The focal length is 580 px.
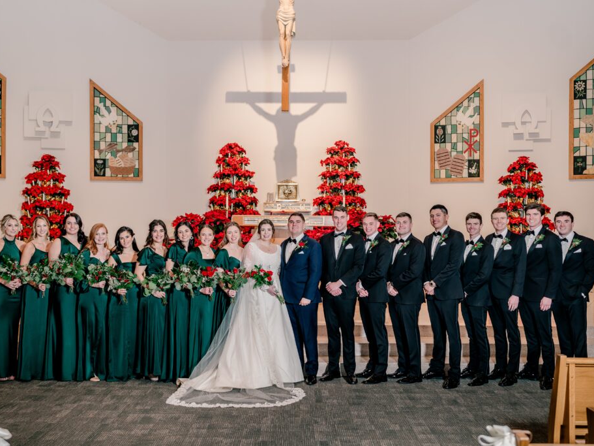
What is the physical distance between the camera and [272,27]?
10985mm

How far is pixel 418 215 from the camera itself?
11.0 meters

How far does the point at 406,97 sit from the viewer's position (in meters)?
11.2

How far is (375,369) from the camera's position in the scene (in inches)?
214

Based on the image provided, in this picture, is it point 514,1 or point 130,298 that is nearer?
point 130,298

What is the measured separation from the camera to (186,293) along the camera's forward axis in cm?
550

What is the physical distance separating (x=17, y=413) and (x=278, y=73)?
27.4 ft

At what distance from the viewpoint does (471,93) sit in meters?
10.6

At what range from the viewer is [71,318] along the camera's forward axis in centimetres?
544

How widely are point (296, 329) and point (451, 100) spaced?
682 cm

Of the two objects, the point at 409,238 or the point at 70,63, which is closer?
the point at 409,238

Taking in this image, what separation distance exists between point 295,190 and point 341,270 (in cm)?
483

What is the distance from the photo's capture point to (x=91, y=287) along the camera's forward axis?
18.0 feet

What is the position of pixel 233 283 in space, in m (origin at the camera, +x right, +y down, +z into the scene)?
(-0.58, 0.55, 5.25)

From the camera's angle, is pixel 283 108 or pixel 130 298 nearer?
pixel 130 298

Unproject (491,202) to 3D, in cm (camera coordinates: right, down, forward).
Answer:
(347, -36, 1049)

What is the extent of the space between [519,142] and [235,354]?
742cm

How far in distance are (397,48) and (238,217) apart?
4.67m

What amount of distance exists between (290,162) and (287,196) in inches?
46.2

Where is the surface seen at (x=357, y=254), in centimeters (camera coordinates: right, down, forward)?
(57, 30, 552)

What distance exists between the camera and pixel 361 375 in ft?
18.6
